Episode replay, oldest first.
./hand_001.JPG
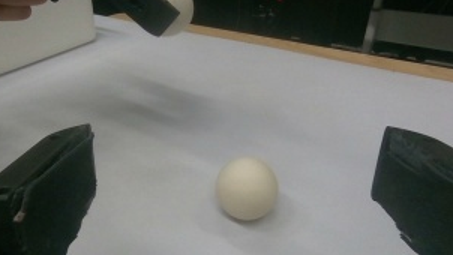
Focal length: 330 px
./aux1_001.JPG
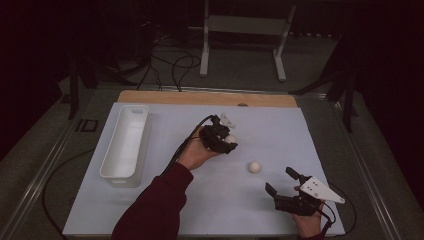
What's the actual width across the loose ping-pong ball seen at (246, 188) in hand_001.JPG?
1.5 inches
